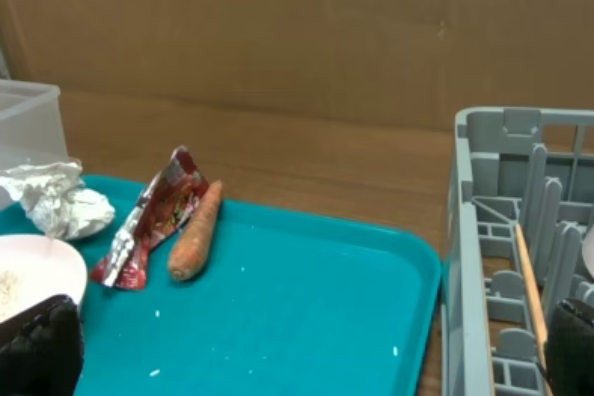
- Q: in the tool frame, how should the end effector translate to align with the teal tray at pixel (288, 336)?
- Left: 17 millimetres / down: 184 millimetres
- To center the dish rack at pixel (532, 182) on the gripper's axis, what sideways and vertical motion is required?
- Right: 177 millimetres / down: 122 millimetres
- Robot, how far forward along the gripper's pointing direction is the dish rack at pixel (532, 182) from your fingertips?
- Approximately 276 millimetres
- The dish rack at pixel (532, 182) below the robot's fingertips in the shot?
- No
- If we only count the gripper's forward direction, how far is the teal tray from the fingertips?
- Approximately 174 millimetres
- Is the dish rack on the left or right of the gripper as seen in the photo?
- Right
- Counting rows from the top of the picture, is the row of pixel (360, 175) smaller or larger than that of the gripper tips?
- Smaller
